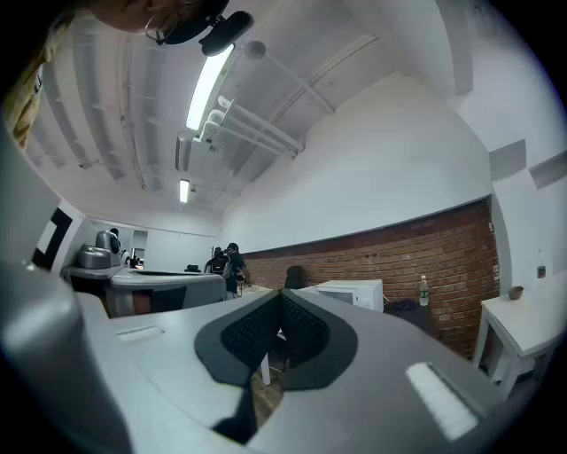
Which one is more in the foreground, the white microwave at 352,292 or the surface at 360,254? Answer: Pretty sure it's the white microwave at 352,292.
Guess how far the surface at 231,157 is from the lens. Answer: Roughly 2.50m from the viewpoint.
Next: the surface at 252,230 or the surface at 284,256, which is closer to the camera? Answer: the surface at 284,256
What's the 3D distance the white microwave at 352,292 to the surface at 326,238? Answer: It comes to 0.69m.
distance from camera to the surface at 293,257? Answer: I'd estimate 1.90m.
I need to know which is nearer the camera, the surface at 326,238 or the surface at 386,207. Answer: It's the surface at 386,207.
